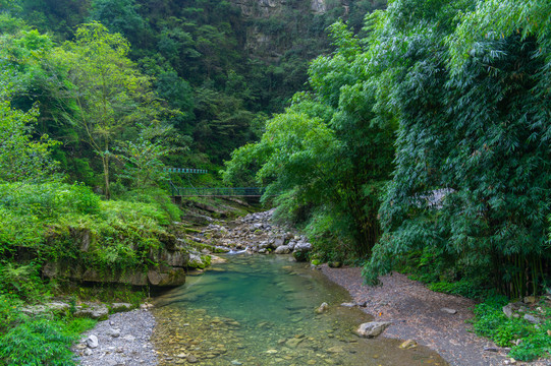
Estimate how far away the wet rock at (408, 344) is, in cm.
446.9
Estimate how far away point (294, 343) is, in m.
4.773
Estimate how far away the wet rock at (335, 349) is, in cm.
450.0
